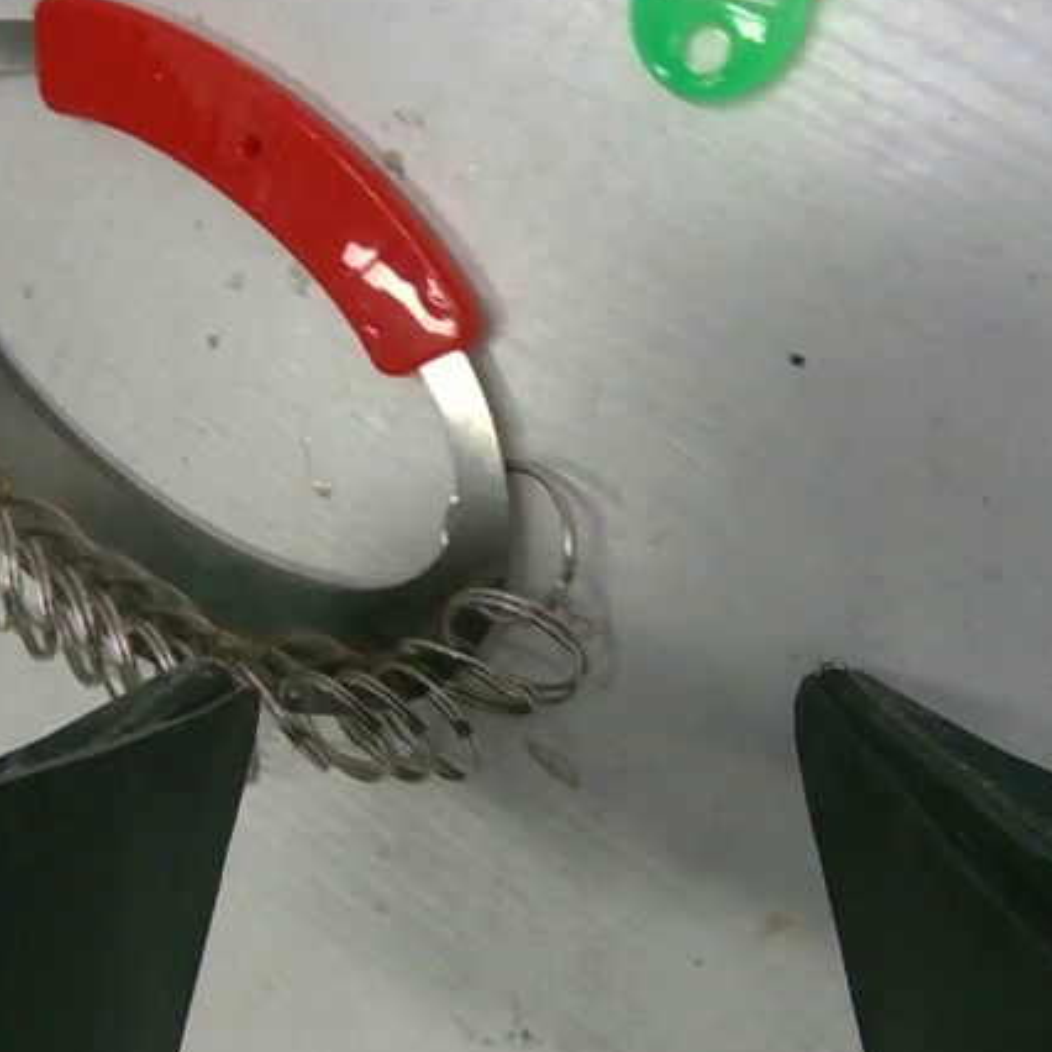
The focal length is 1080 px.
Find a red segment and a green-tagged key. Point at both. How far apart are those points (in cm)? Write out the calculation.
Red segment: pixel (137, 75), depth ≈ 15.5 cm
Green-tagged key: pixel (719, 18), depth ≈ 13.0 cm
Difference in the image plane ≈ 8.1 cm
Depth difference = 15.5 - 13.0 = 2.5 cm
Distance = √(difference in the image plane² + depth difference²) = √(8.1² + 2.5²) = 8.5 cm
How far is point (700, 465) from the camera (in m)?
0.15
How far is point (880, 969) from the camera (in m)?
0.12
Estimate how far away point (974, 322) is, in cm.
13.3
